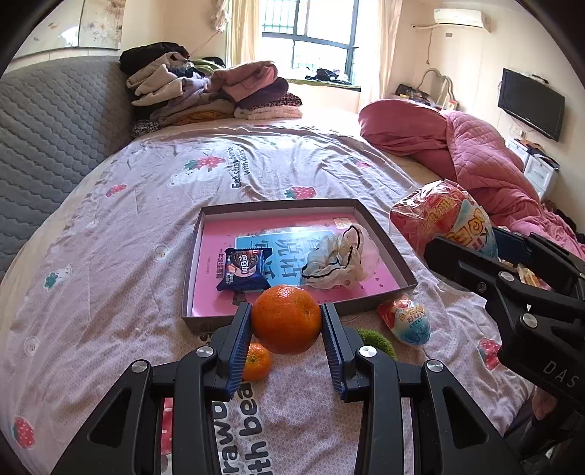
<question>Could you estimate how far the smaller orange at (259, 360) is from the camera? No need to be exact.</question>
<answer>198 millimeters, roughly.</answer>
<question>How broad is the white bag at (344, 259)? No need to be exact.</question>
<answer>Looks like 103 millimeters.</answer>
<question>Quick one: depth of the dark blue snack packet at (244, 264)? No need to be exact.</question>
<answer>Depth: 290 millimeters.</answer>
